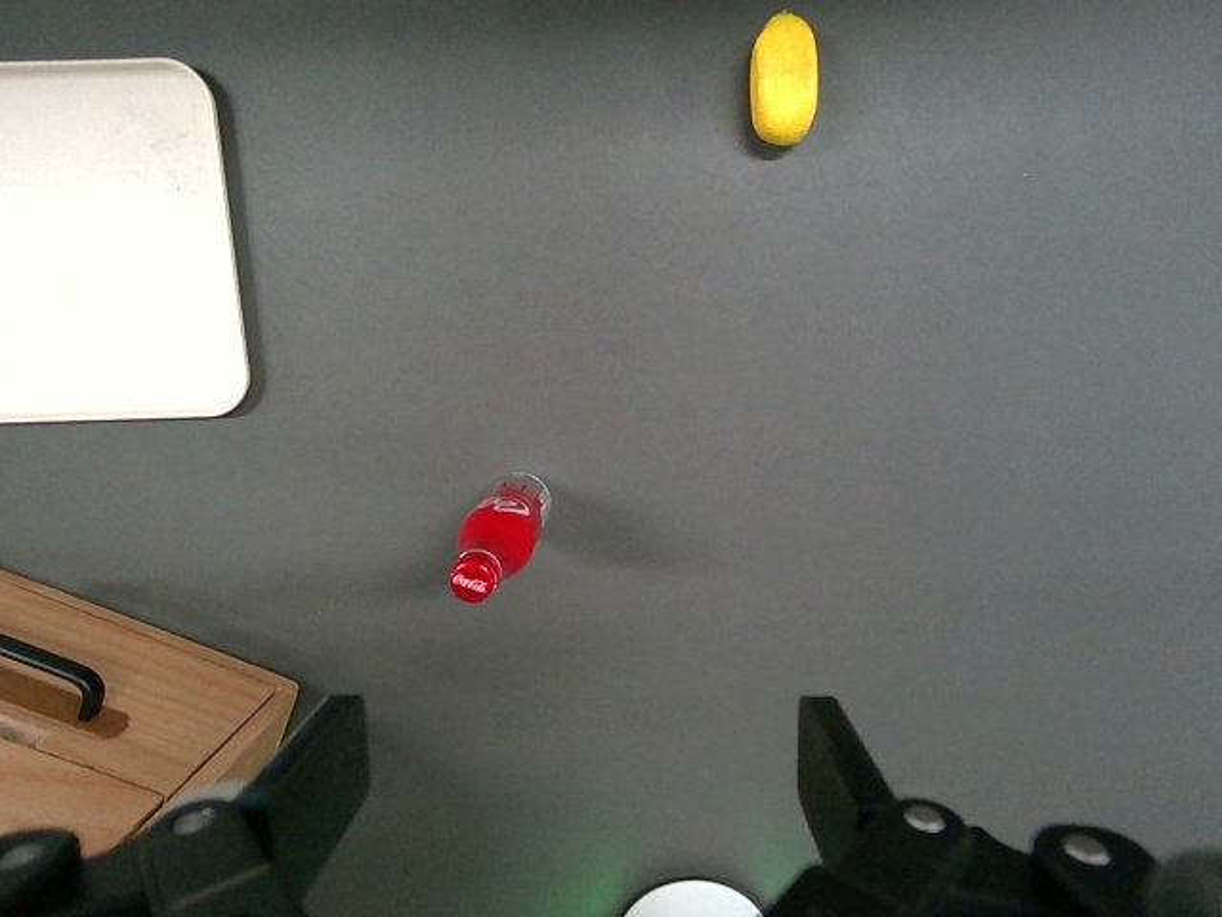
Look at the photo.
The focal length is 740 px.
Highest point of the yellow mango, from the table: 57mm.
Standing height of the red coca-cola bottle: 191mm.
